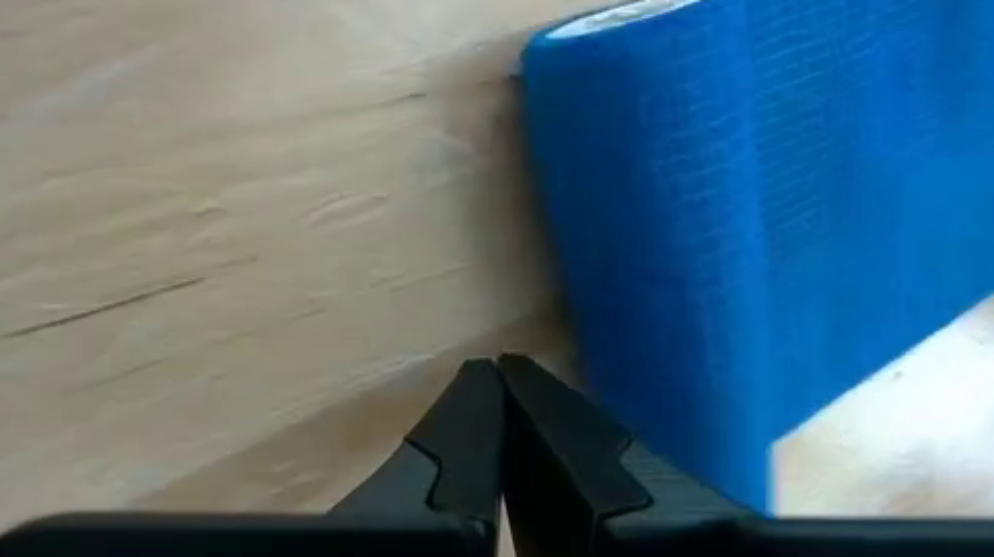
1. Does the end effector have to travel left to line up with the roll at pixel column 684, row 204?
no
